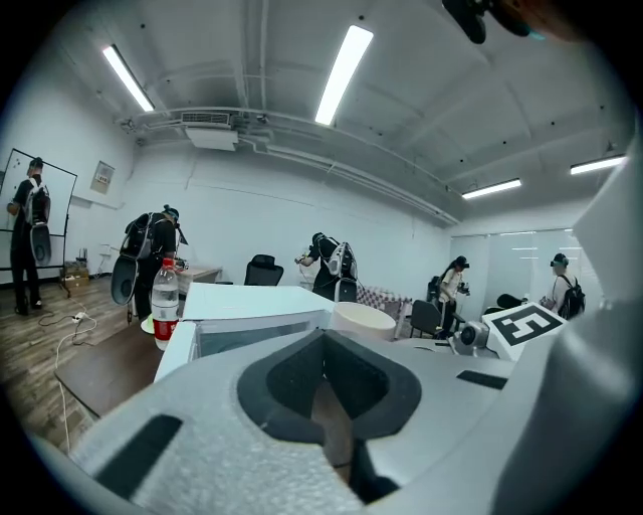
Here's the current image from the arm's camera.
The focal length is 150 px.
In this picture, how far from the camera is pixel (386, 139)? 251.1 centimeters
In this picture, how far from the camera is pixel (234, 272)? 243.0 centimeters
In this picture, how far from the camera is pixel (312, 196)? 280.0 centimeters
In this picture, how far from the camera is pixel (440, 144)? 216.0 centimeters
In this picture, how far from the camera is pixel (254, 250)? 253.4 centimeters
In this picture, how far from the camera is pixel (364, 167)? 277.6 centimeters
